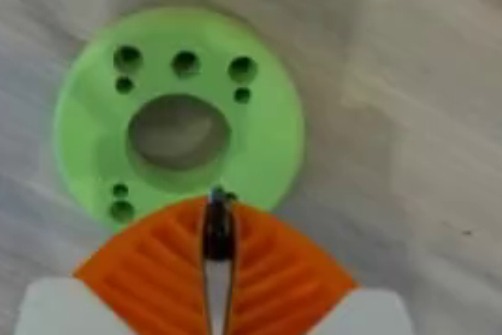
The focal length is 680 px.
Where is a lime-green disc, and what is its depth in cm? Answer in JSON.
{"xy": [173, 53], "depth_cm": 22.3}
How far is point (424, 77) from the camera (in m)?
0.249
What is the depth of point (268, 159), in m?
0.243
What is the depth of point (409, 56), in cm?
24.5
